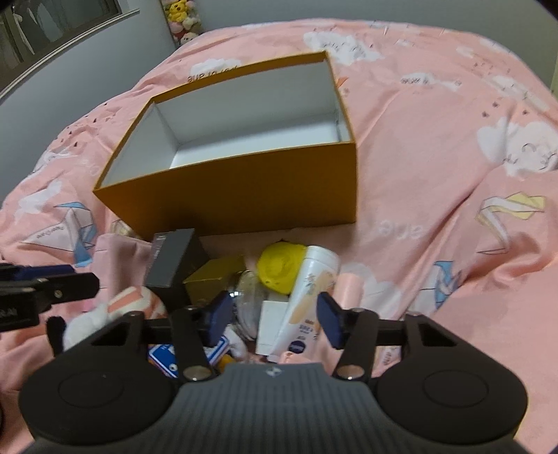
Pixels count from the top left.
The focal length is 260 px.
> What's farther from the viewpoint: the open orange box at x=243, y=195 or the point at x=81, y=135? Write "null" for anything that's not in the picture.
the point at x=81, y=135
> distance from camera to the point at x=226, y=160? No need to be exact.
21 cm
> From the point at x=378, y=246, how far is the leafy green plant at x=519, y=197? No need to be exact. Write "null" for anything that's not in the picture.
null
